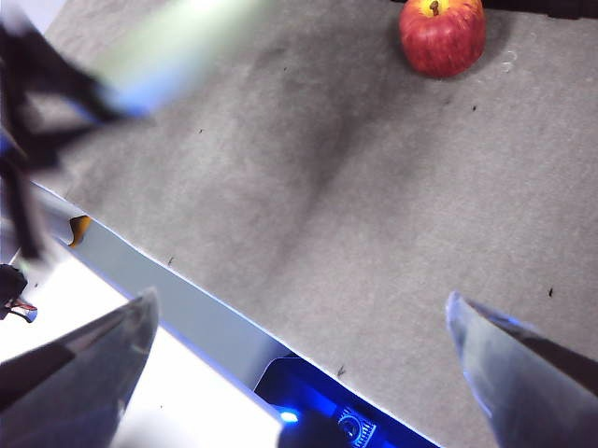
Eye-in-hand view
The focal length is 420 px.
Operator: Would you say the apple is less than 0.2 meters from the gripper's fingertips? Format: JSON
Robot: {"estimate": false}
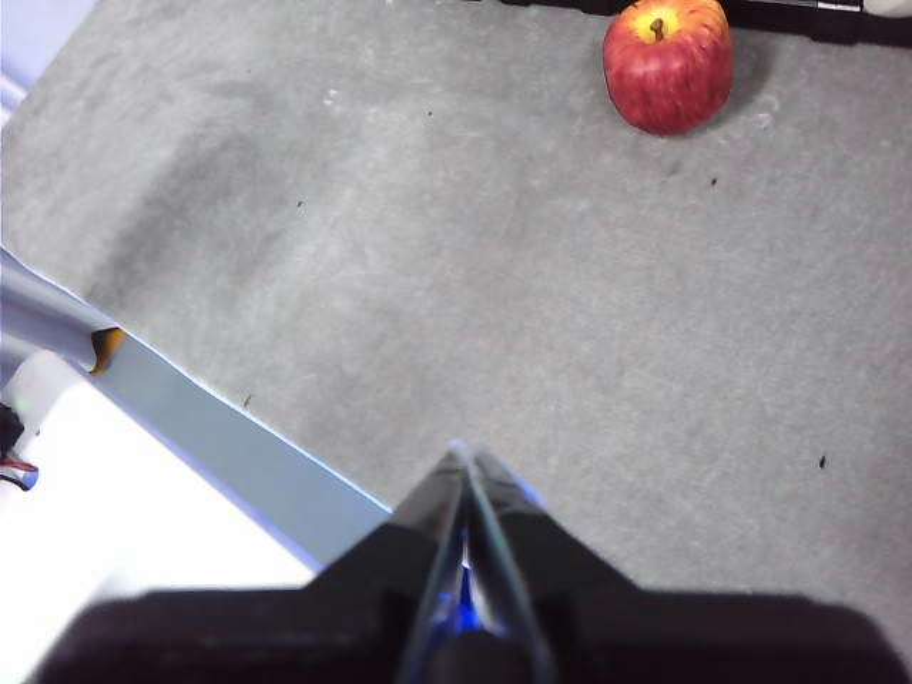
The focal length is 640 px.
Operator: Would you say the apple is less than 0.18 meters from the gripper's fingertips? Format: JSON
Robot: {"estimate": false}
